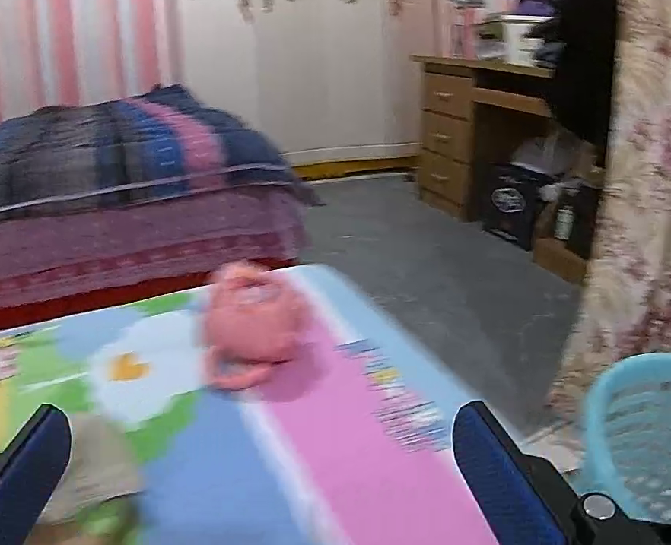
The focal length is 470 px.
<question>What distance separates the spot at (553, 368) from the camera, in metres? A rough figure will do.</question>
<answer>1.17</answer>
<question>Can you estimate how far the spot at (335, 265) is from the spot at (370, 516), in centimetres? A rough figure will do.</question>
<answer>145</answer>
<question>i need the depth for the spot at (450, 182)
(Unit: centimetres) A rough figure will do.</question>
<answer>215</answer>
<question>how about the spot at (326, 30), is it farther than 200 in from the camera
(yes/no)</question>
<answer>no</answer>
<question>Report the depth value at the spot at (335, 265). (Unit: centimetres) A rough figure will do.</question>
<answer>169</answer>
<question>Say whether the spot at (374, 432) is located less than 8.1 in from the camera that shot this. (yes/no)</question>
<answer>no</answer>
